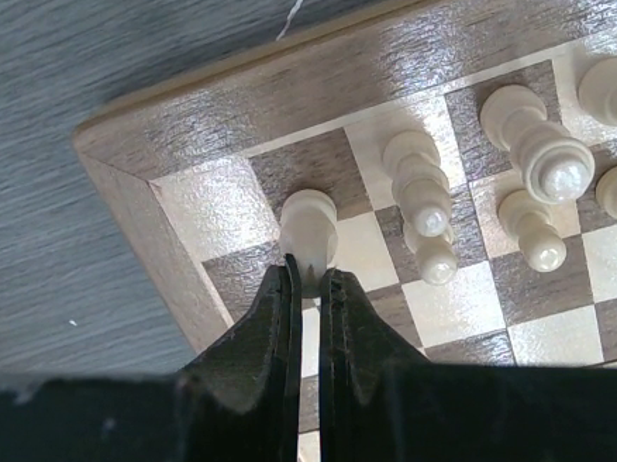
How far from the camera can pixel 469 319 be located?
0.636 feet

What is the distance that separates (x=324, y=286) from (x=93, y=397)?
0.304 feet

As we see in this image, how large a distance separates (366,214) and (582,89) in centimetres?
7.2

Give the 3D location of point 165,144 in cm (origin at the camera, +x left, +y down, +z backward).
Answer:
(4.3, -2.6, -16.8)

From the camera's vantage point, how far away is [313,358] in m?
0.204

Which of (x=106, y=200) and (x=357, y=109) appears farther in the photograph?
(x=106, y=200)

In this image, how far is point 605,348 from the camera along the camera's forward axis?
197mm

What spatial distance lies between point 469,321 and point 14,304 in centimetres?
18.4

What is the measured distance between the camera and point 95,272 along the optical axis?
0.736ft

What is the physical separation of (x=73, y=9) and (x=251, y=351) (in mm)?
139

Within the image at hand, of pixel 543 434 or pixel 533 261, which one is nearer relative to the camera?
pixel 543 434

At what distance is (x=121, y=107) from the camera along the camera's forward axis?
0.544 feet

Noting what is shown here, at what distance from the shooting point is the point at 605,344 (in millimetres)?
196

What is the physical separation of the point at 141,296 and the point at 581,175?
0.573 ft

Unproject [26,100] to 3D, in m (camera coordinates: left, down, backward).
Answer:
(0.096, -0.045, -0.189)

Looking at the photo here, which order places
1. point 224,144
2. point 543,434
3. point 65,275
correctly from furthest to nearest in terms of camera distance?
1. point 65,275
2. point 224,144
3. point 543,434

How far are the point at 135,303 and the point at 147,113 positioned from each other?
9.6 centimetres

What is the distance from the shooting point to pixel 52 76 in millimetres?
184

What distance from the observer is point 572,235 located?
0.175 metres

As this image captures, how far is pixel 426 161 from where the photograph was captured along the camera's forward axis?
145mm

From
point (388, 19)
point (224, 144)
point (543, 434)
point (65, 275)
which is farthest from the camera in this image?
point (65, 275)

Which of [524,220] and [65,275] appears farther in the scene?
[65,275]

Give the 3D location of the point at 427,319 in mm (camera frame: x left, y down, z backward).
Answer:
(-42, 31, -195)
